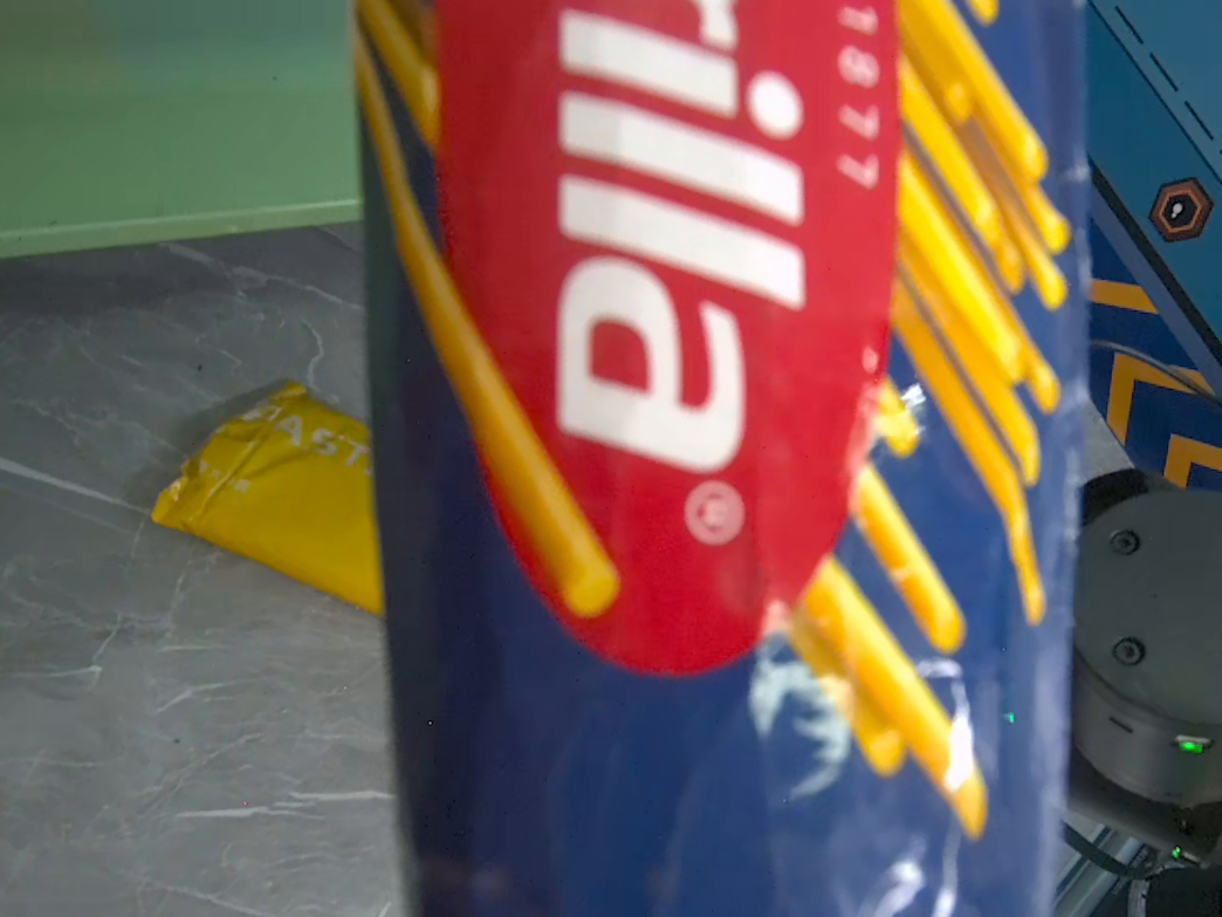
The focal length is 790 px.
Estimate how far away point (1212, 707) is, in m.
0.171
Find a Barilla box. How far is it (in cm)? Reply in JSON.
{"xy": [721, 66], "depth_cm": 5.1}
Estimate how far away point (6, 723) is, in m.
0.309
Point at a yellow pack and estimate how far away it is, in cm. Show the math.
Location: (276, 491)
Endpoints: (265, 563), (329, 409)
Size in pixels = sqrt((329 - 265)^2 + (563 - 409)^2) = 167 px
True size ≈ 7.7 cm
Depth = focal length * true size / size in pixels = 790 * 7.7 / 167 = 36.4 cm
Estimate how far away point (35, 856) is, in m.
0.299
